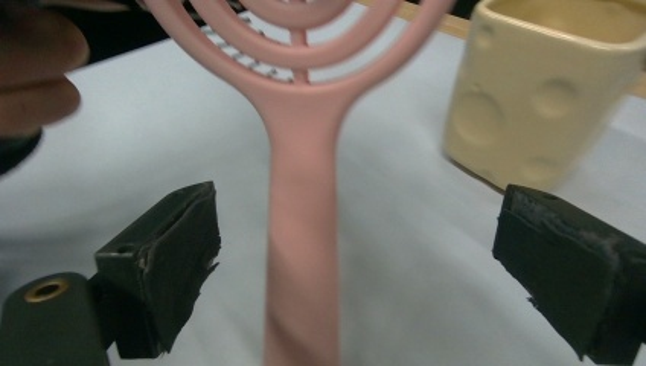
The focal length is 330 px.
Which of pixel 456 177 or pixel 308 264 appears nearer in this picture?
pixel 308 264

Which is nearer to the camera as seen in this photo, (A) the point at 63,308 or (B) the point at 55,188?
(A) the point at 63,308

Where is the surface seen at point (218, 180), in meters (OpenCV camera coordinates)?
(-0.082, -0.001, 0.261)

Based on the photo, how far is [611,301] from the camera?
6.1 centimetres

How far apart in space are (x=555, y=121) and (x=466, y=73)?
0.056 m

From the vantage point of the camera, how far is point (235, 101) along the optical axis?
33.4 centimetres

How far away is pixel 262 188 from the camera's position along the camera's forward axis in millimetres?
252

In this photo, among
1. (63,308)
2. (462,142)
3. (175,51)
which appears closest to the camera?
(63,308)

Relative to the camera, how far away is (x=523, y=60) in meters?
0.172

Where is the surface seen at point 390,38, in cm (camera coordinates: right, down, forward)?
(8.4, -17.7, 40.7)

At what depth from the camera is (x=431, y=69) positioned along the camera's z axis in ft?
1.157

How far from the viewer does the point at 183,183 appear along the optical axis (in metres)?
0.261

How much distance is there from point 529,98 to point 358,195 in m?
0.120

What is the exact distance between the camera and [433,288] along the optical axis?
19.1 cm

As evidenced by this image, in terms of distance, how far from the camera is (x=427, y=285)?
0.631ft

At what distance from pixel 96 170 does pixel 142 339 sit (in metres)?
0.267
